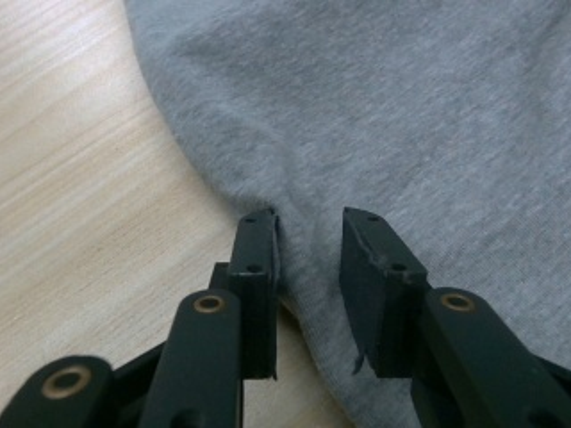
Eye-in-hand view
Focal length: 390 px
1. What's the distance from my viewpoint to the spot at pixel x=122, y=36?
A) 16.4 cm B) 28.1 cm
A
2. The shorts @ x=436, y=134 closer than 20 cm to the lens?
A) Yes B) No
A
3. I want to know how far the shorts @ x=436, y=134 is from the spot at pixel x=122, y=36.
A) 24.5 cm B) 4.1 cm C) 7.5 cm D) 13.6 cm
D
